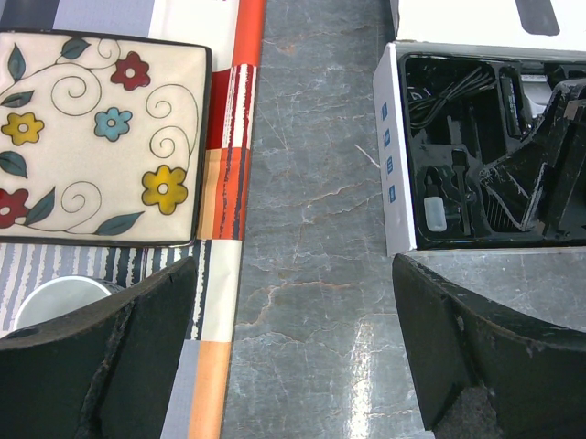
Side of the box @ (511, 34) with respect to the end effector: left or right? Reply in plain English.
In the photo, the box @ (511, 34) is found to the right of the gripper.
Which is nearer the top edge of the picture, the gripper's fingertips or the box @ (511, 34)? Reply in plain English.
The box @ (511, 34) is closer to the top edge than the gripper's fingertips.
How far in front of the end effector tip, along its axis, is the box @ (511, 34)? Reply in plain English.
The box @ (511, 34) lies ahead of the gripper tips, along the gripper axis, by 12.0 inches.
